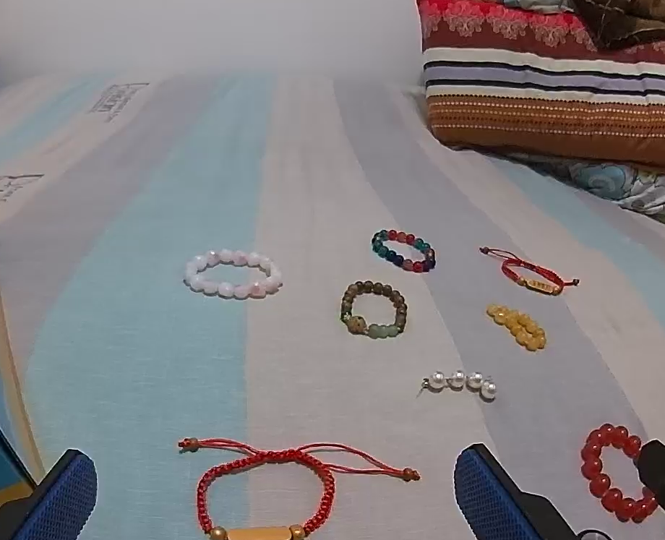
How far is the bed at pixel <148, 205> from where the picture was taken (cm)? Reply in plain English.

Along the camera's viewing axis, the bed at pixel <148, 205> is 46.3cm out.

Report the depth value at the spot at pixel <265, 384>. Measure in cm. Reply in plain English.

The z-distance from the camera to the spot at pixel <265, 384> is 25.6cm.

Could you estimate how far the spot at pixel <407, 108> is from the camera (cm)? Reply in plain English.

The spot at pixel <407, 108> appears at a camera distance of 104.3cm.

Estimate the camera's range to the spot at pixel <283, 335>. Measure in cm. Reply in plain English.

The spot at pixel <283, 335> is at a depth of 29.7cm.

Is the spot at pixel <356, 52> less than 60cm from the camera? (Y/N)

N

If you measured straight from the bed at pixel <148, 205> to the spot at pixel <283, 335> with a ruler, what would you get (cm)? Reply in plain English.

The actual distance between the bed at pixel <148, 205> and the spot at pixel <283, 335> is close to 26.6cm.

